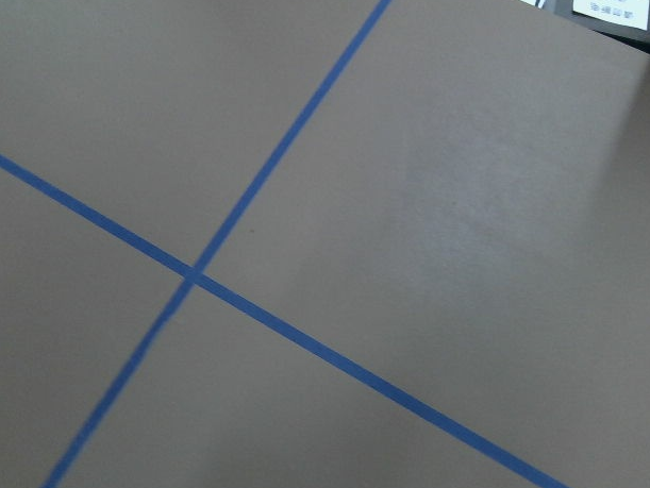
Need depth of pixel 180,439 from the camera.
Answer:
356 mm
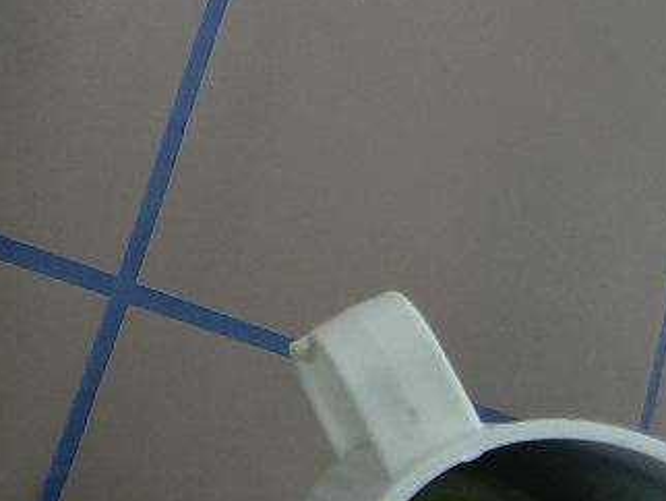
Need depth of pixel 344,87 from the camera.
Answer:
505 mm
